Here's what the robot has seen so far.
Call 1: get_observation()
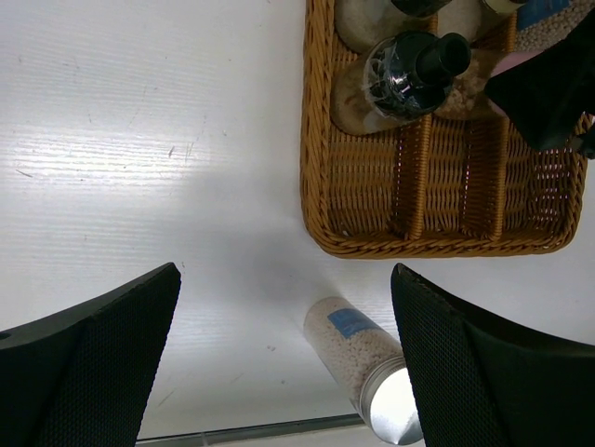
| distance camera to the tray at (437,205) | 39 centimetres |
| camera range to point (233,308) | 35 centimetres |
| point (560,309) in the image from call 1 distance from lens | 47 centimetres |
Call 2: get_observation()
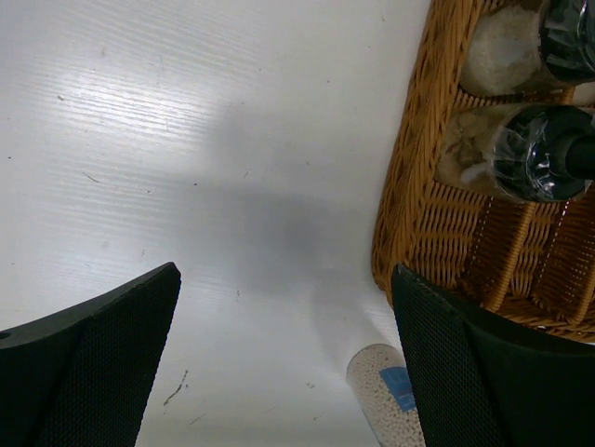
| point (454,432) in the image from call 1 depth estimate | 9 centimetres |
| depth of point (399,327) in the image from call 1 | 13 centimetres |
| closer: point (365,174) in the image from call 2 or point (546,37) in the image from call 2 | Point (546,37) in the image from call 2 |
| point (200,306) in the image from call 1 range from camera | 34 centimetres |
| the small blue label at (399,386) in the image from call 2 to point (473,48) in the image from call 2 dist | 27 centimetres |
